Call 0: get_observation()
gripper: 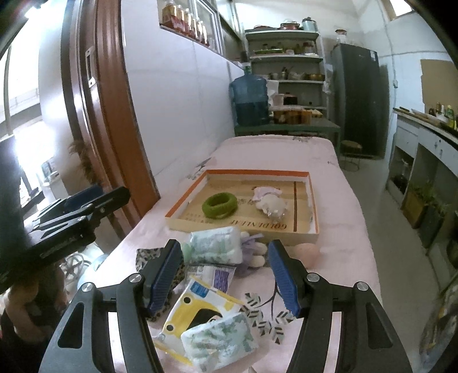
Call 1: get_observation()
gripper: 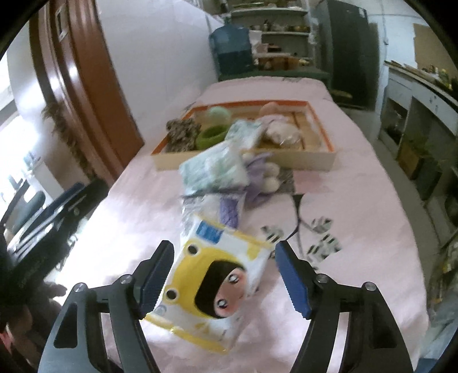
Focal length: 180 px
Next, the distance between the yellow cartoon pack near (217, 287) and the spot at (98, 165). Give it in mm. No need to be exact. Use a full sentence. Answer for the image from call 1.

distance from the yellow cartoon pack near (217, 287) to the spot at (98, 165) is roughly 415 mm

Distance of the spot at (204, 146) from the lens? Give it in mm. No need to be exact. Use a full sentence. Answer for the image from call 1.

Relative to the camera, the spot at (204, 146) sits at a depth of 301 mm.

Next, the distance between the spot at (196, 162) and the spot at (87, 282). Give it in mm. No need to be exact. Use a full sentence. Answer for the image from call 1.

The estimated distance from the spot at (87, 282) to the spot at (196, 162) is 230 mm.

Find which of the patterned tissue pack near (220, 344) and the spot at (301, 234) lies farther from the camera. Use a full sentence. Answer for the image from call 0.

Given the patterned tissue pack near (220, 344) and the spot at (301, 234), the farther one from the lens is the spot at (301, 234).

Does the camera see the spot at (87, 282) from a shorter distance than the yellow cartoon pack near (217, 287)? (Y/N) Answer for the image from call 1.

N.

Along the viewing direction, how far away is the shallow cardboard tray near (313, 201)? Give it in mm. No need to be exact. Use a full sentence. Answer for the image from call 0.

The depth at the shallow cardboard tray near (313, 201) is 339 mm.

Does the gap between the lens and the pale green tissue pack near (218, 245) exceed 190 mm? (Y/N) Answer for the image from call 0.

Y.

